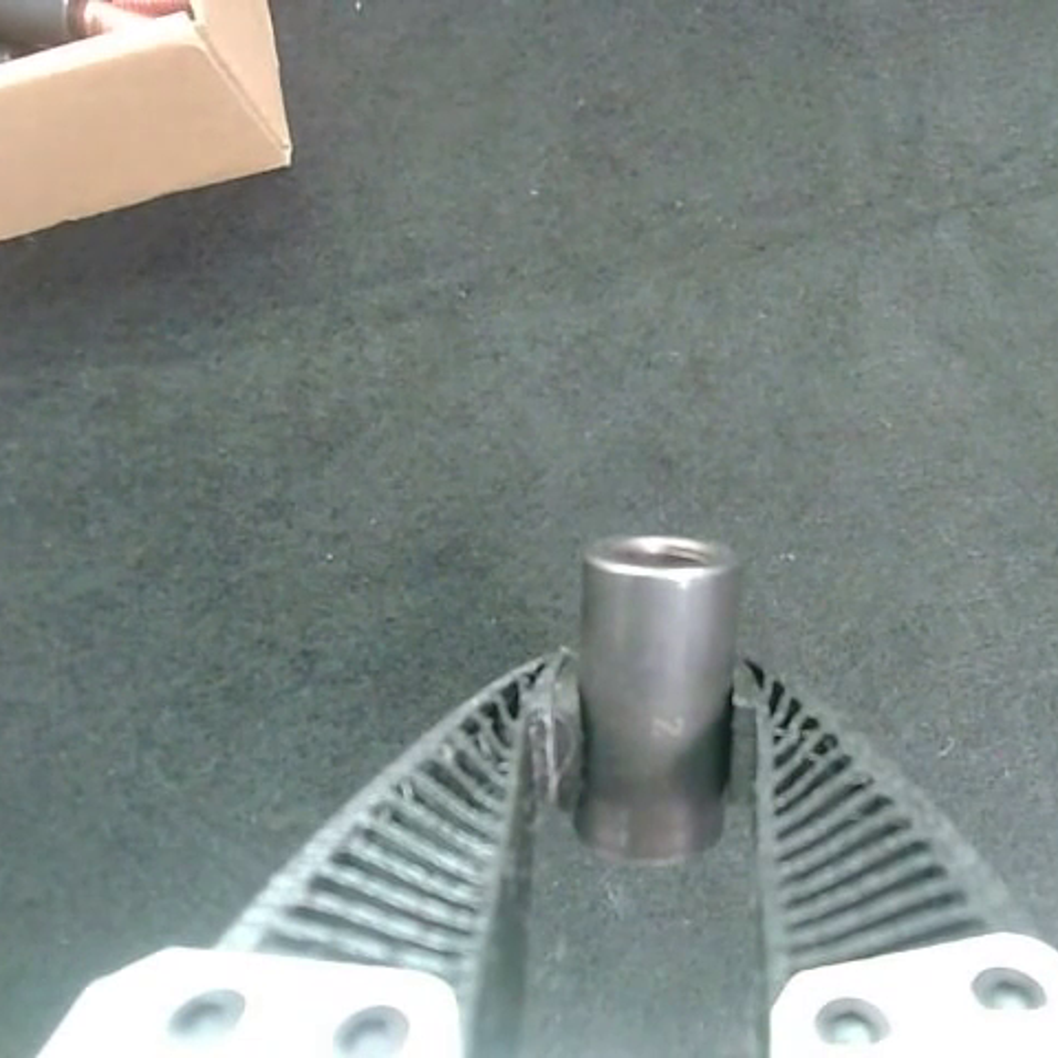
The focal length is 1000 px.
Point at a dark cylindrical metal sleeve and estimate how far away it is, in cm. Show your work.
Location: (660, 629)
Endpoints: (637, 860), (668, 537)
Size in the image = √((668 − 637)² + (860 − 537)²) = 324 px
Real size ≈ 3.9 cm
Depth = focal length × real size / size in the image = 1000 × 3.9 / 324 = 12.0 cm
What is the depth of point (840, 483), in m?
0.200
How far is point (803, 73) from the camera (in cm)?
22.7
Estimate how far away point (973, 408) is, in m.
0.203
